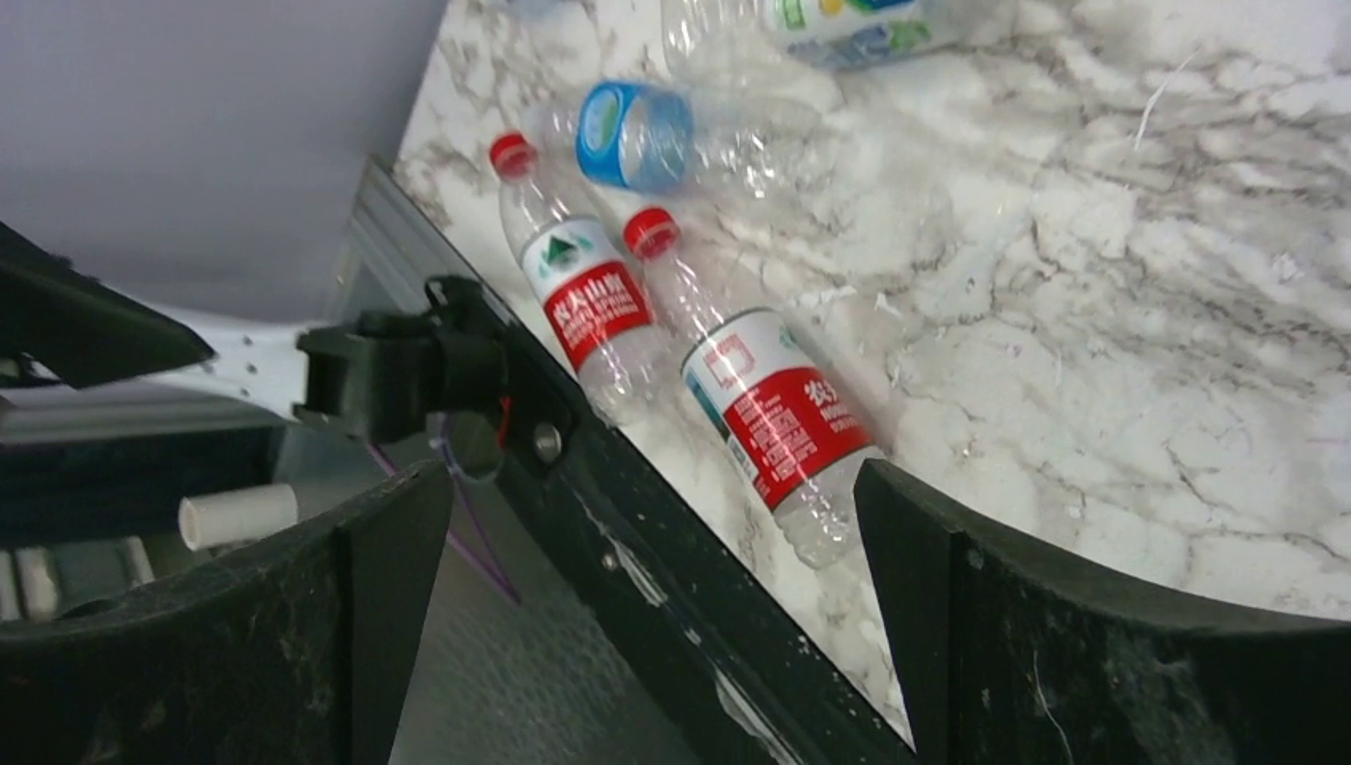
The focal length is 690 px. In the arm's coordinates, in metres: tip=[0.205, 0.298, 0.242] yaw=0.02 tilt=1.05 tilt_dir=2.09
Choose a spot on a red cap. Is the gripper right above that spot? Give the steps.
Red cap: pixel (649, 230)
Spot straight below the gripper: (974, 420)
Gap right in the picture ≈ -0.173 m
Gap up in the picture ≈ 0.109 m
Picture right, in the arm's axes = (cos(yaw), sin(yaw)) = (cos(0.02), sin(0.02)) = (1.000, 0.020)
Picture up, in the arm's axes = (-sin(yaw), cos(yaw)) = (-0.020, 1.000)
Move = gap right · picture right + gap up · picture up = -0.173 · (1.000, 0.020) + 0.109 · (-0.020, 1.000) = (-0.175, 0.106) m
Goal = tip + move = (0.205, 0.298) + (-0.175, 0.106) = (0.030, 0.404) m
Length of the move = √((-0.175)² + 0.106²) = 0.205 m
Lined up (within 0.02 m)? 0.205 ≥ 0.02, so no
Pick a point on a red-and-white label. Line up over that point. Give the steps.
Red-and-white label: pixel (791, 429)
Spot straight below the gripper: (974, 420)
Gap right in the picture ≈ -0.067 m
Gap up in the picture ≈ -0.004 m
Picture right, in the arm's axes = (cos(yaw), sin(yaw)) = (cos(0.02), sin(0.02)) = (1.000, 0.020)
Picture up, in the arm's axes = (-sin(yaw), cos(yaw)) = (-0.020, 1.000)
Move = gap right · picture right + gap up · picture up = -0.067 · (1.000, 0.020) + (-0.004) · (-0.020, 1.000) = (-0.067, -0.005) m
Goal = tip + move = (0.205, 0.298) + (-0.067, -0.005) = (0.138, 0.293) m
Length of the move = √((-0.067)² + (-0.005)²) = 0.067 m
Already lined up (within 0.02 m)? 0.067 ≥ 0.02, so no
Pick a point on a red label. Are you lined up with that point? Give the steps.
Red label: pixel (598, 309)
Spot straight below the gripper: (974, 420)
Gap right in the picture ≈ -0.199 m
Gap up in the picture ≈ 0.063 m
Picture right, in the arm's axes = (cos(yaw), sin(yaw)) = (cos(0.02), sin(0.02)) = (1.000, 0.020)
Picture up, in the arm's axes = (-sin(yaw), cos(yaw)) = (-0.020, 1.000)
Move = gap right · picture right + gap up · picture up = -0.199 · (1.000, 0.020) + 0.063 · (-0.020, 1.000) = (-0.200, 0.059) m
Goal = tip + move = (0.205, 0.298) + (-0.200, 0.059) = (0.005, 0.357) m
Length of the move = √((-0.200)² + 0.059²) = 0.209 m
Lined up (within 0.02 m)? 0.209 ≥ 0.02, so no
